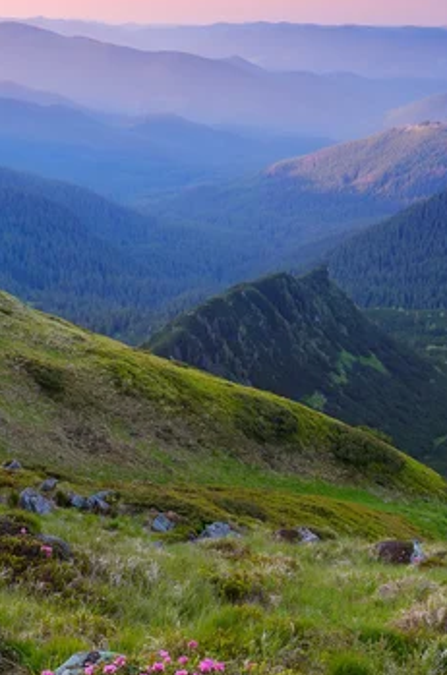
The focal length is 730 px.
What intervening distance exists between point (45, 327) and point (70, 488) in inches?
1610

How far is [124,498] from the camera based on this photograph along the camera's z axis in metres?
30.4

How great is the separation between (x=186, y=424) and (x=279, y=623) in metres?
50.7

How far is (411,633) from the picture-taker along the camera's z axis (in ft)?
35.2

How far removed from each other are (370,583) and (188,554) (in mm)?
4856

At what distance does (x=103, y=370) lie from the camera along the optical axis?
61.3 metres

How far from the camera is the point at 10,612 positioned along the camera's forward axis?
31.2ft

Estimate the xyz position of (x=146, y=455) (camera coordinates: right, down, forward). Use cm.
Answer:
(-545, 836, 5051)

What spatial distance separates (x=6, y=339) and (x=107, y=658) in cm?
5525

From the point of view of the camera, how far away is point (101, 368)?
6161 cm

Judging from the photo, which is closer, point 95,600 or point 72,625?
point 72,625

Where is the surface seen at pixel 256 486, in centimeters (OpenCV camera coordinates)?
(248, 1146, 5513)

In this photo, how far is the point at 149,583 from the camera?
1364cm

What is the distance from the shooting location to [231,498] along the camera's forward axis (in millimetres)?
41265

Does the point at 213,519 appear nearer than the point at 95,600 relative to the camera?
No

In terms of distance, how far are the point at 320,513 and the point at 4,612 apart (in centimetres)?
3842

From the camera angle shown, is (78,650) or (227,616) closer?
(78,650)

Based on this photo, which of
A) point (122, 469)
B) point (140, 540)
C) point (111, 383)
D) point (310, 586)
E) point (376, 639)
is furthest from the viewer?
point (111, 383)

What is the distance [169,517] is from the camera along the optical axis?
93.5 feet

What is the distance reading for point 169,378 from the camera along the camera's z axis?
68.0m

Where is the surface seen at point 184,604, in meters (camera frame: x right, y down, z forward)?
(-0.67, 4.60, 12.23)

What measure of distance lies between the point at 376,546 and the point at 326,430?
165 ft

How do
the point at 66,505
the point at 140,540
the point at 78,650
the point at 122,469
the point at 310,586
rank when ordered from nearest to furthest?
the point at 78,650 → the point at 310,586 → the point at 140,540 → the point at 66,505 → the point at 122,469
